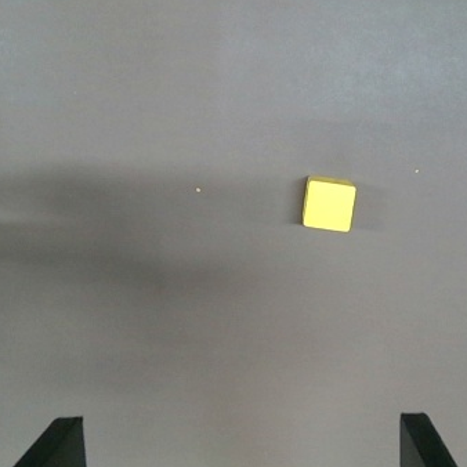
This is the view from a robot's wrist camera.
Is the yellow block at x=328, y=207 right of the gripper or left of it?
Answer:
right
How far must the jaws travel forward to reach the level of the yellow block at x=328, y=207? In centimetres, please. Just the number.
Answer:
41.1
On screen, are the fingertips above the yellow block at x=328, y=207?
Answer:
no
